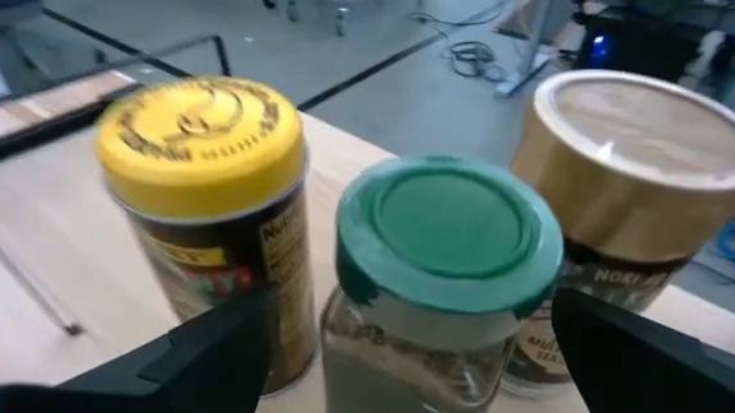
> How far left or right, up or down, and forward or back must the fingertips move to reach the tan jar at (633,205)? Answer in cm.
Right: 4.8 cm; up: 2.8 cm; back: 0.4 cm.
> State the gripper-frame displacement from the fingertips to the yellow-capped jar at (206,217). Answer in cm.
Left: 5.0 cm; up: 2.6 cm; back: 0.8 cm.
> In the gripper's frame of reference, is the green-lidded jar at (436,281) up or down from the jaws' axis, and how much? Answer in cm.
Up: 2.2 cm.
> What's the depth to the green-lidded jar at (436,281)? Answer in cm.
7.3 cm.
